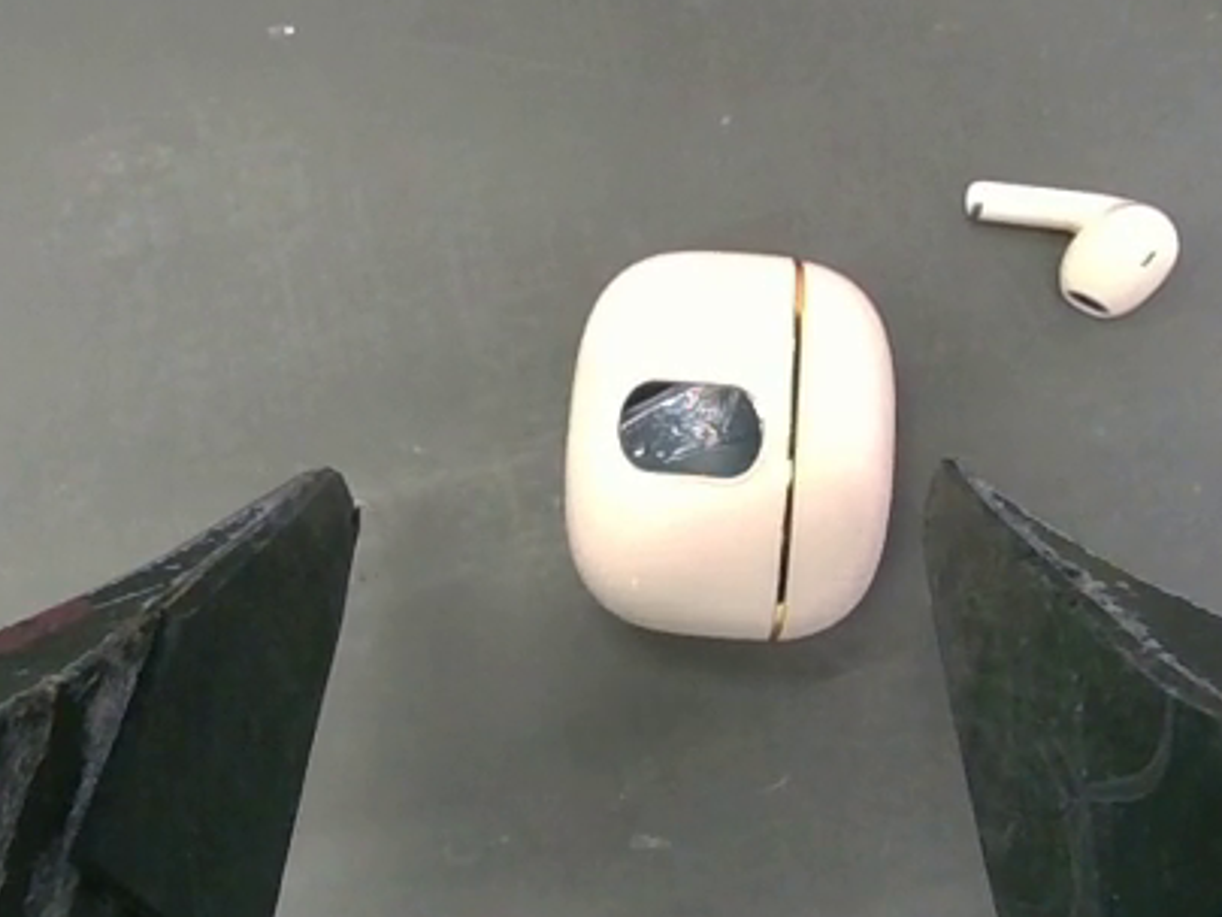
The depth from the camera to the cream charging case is 15.6 centimeters.
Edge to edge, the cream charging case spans 4.4 centimeters.
